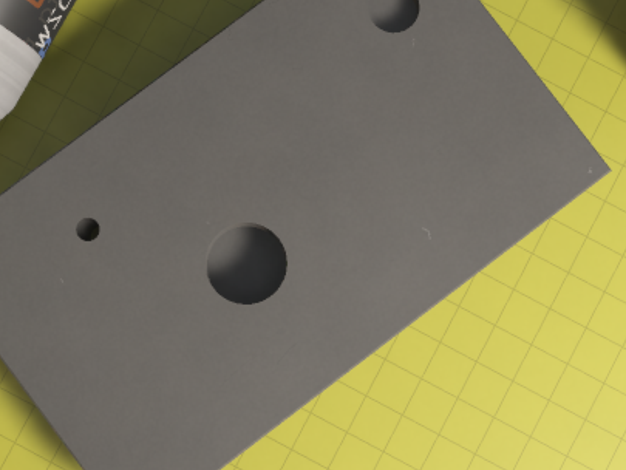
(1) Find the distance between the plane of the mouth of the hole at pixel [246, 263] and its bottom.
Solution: 10 millimeters
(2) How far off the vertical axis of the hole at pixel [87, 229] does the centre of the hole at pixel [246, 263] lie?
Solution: 35 millimeters
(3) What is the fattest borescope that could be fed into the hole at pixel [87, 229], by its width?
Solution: 5 millimeters
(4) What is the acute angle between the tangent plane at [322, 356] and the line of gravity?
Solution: 90°
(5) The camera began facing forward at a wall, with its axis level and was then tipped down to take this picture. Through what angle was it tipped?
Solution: 85°
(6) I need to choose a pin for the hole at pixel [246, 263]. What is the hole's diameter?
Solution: 18 millimeters
